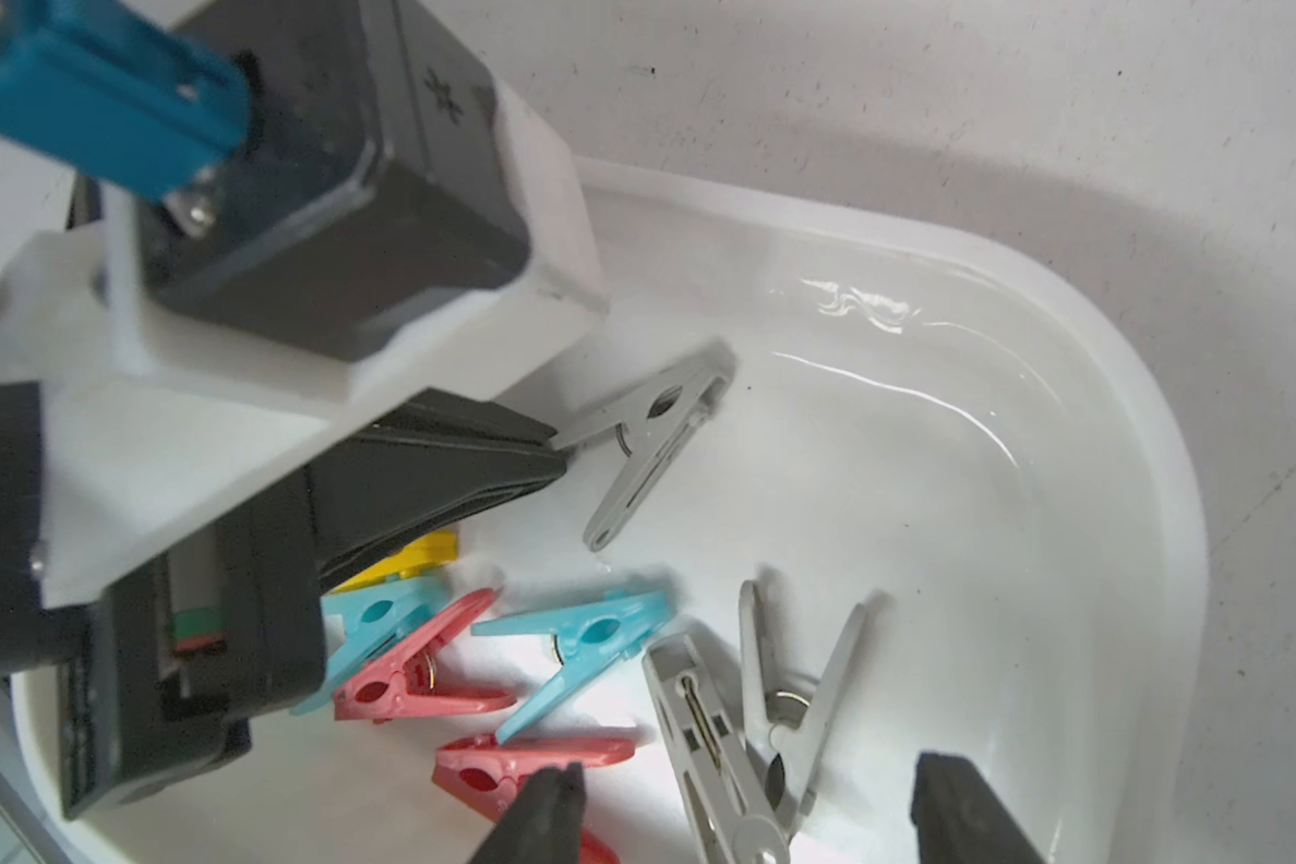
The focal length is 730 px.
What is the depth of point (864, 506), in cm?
18.2
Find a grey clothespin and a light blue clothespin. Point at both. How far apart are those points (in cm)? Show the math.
Grey clothespin: pixel (666, 407), depth ≈ 20.1 cm
Light blue clothespin: pixel (600, 634), depth ≈ 19.3 cm
Difference across the image ≈ 5.8 cm
Depth difference = 20.1 − 19.3 = 0.8 cm
Total distance = √(difference across the image² + depth difference²) = √(5.8² + 0.8²) = 5.9 cm
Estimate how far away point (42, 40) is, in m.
0.063
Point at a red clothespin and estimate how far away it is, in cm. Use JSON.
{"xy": [484, 770], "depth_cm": 19.5}
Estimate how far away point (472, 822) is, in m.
0.189
